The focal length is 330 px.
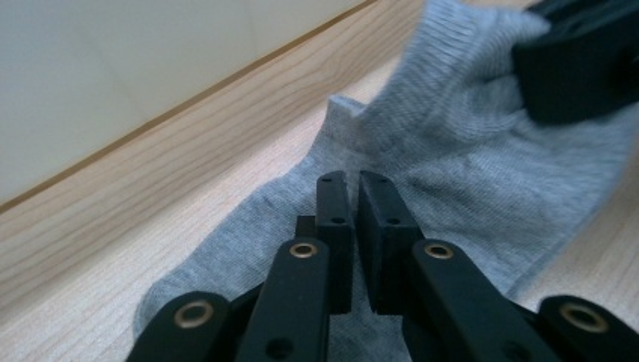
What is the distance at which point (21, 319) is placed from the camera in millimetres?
101

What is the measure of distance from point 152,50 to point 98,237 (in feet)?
0.227

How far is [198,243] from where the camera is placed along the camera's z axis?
11.2 centimetres

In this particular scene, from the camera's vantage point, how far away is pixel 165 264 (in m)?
0.109

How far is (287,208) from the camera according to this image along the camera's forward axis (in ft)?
0.336

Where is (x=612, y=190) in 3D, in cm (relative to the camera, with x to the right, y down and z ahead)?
(10.9, 0.4, 12.0)

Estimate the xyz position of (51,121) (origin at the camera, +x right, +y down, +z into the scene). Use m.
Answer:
(-0.089, -0.020, 0.108)

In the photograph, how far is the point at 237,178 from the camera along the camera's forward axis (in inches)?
4.95

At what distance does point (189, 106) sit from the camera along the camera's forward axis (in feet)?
0.476

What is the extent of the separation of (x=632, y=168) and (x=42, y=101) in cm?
21.1

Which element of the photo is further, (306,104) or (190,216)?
(306,104)

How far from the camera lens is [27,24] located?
0.088 m

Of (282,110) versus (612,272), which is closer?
(612,272)

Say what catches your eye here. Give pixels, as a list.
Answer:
- sock (451, 151)

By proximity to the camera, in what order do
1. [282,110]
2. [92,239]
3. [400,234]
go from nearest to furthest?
[400,234]
[92,239]
[282,110]

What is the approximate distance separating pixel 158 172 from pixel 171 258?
0.122ft

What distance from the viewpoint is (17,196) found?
119mm

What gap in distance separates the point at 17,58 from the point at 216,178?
66mm
